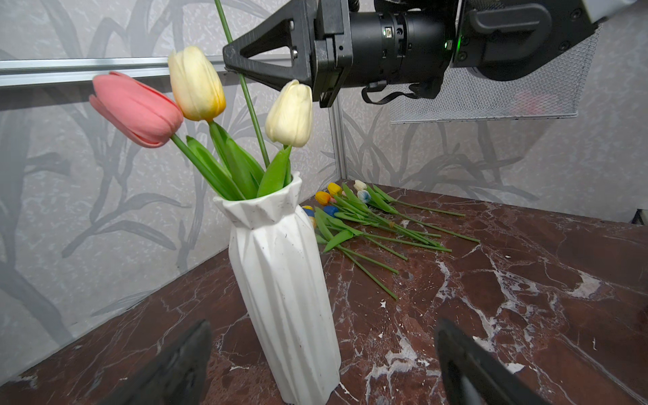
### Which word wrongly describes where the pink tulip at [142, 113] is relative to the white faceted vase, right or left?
Right

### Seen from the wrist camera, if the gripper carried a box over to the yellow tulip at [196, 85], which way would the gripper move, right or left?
Left

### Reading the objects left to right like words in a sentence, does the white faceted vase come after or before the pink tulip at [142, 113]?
After

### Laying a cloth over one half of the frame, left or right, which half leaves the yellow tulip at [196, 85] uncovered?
Right

